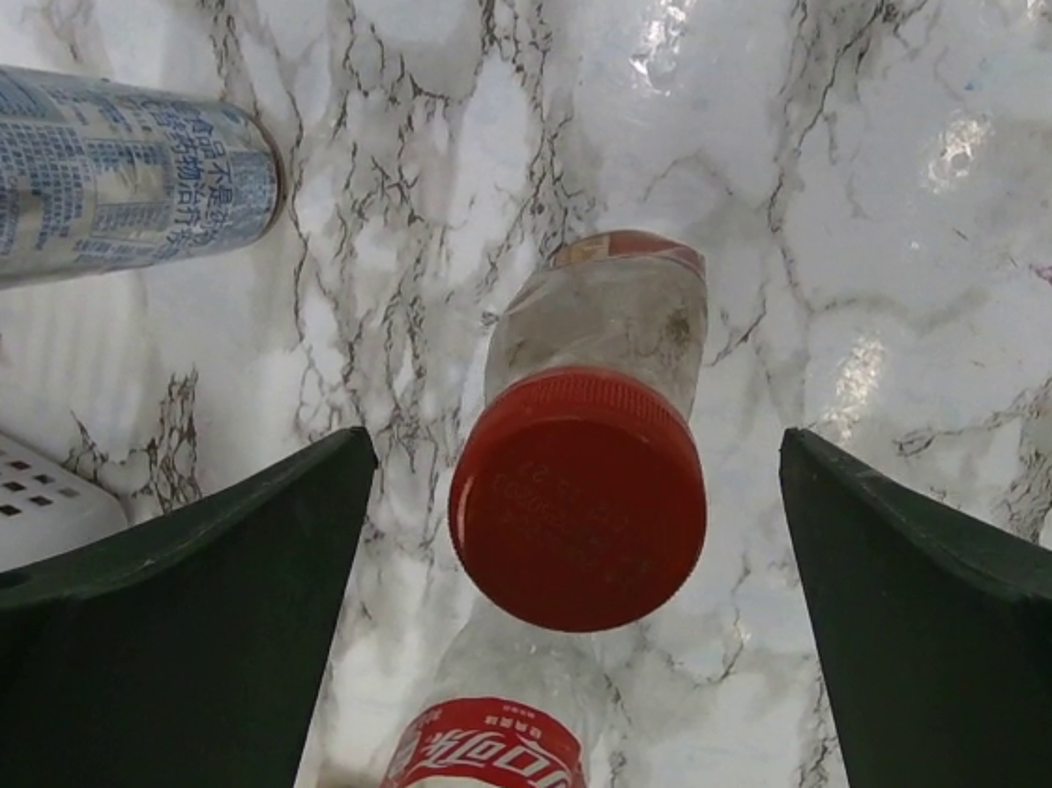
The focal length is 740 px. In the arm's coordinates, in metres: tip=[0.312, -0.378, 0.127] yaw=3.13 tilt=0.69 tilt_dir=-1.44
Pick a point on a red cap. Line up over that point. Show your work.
Red cap: pixel (577, 498)
Where the gripper would land: (572, 445)
Gap right in the image ~ 0.007 m
Gap up in the image ~ 0.005 m (measured parallel to the ground, though from here the point appears below the landing spot)
Image right, in the arm's axes = (cos(yaw), sin(yaw)) = (cos(3.13), sin(3.13)) = (-1.000, 0.012)
Image up, in the arm's axes = (-sin(yaw), cos(yaw)) = (-0.012, -1.000)
Move = gap right * image right + gap up * image up = 0.007 * (-1.000, 0.012) + 0.005 * (-0.012, -1.000) = (-0.007, -0.005) m
Goal = tip + move = (0.312, -0.378) + (-0.007, -0.005) = (0.305, -0.383) m
Distance to move = sqrt((-0.007)**2 + (-0.005)**2) = 0.009 m
Lined up before moving (within 0.02 m)? 0.009 < 0.02, so yes
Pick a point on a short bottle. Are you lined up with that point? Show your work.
Short bottle: pixel (609, 317)
Where the gripper would land: (572, 445)
Gap right in the image ~ 0.007 m
Gap up in the image ~ 0.025 m
Image right, in the arm's axes = (cos(yaw), sin(yaw)) = (cos(3.13), sin(3.13)) = (-1.000, 0.012)
Image up, in the arm's axes = (-sin(yaw), cos(yaw)) = (-0.012, -1.000)
Move = gap right * image right + gap up * image up = 0.007 * (-1.000, 0.012) + 0.025 * (-0.012, -1.000) = (-0.007, -0.025) m
Goal = tip + move = (0.312, -0.378) + (-0.007, -0.025) = (0.305, -0.403) m
Distance to move = sqrt((-0.007)**2 + (-0.025)**2) = 0.026 m
Lined up (within 0.02 m)? 0.026 >= 0.02, so no
